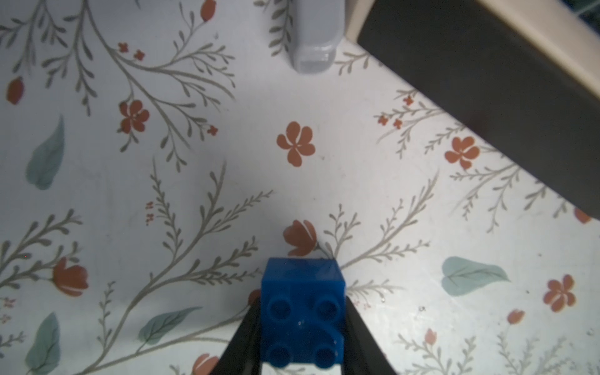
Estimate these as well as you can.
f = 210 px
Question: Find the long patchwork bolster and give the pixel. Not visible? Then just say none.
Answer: none

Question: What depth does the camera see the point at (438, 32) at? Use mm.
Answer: 63 millimetres from the camera.

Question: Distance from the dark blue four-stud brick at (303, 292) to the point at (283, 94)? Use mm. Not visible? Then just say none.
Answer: Roughly 76 millimetres in a straight line.

